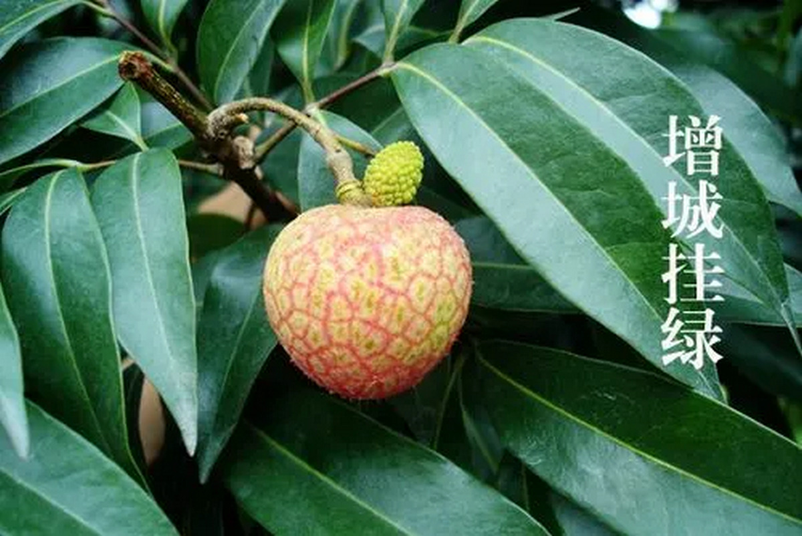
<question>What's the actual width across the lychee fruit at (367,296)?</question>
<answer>approximately 33 millimetres</answer>
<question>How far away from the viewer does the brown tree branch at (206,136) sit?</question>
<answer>approximately 286 millimetres</answer>
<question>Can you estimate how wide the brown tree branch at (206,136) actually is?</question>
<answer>approximately 6 millimetres</answer>
